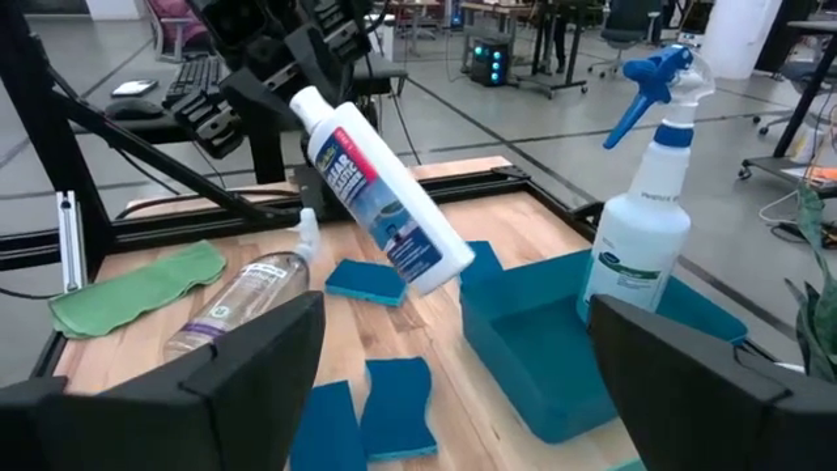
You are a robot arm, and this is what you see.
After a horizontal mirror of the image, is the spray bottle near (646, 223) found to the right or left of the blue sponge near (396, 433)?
left
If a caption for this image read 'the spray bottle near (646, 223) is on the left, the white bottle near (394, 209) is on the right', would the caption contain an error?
yes
